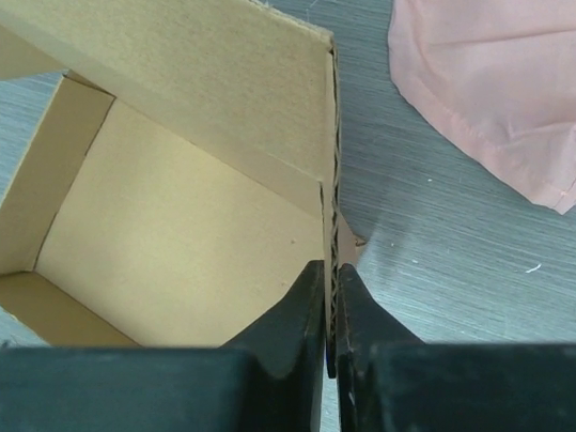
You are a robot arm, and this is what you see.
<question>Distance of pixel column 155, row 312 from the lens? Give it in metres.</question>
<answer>0.413</answer>
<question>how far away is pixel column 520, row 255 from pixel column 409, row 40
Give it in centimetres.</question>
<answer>18.4</answer>
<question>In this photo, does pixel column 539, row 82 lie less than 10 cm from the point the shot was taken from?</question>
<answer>Nope</answer>
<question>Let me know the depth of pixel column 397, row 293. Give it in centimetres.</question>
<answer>35.8</answer>
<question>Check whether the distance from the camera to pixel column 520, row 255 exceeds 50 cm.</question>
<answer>Nope</answer>
